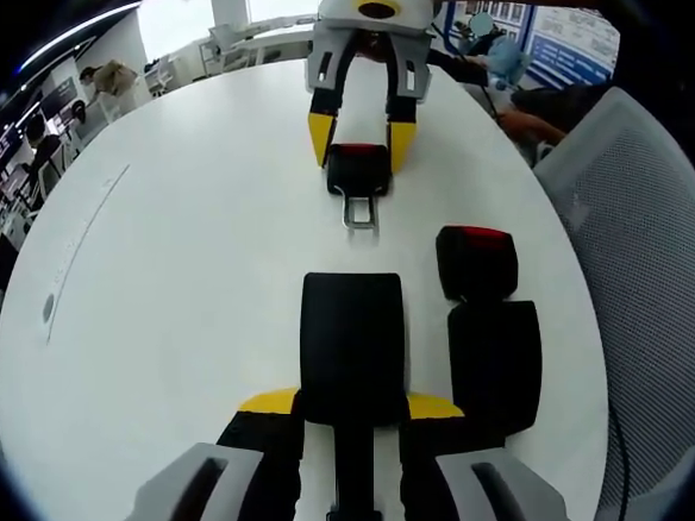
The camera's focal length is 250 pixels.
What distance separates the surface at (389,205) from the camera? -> 19.6 cm.
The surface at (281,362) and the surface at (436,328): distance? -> It comes to 9.6 cm.
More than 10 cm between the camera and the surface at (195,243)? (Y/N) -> Y
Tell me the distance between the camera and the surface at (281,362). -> The surface at (281,362) sits about 13.5 cm away.
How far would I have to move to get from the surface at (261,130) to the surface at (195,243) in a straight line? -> Close to 17.0 cm.
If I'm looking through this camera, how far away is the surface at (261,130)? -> 26.5 cm or so.
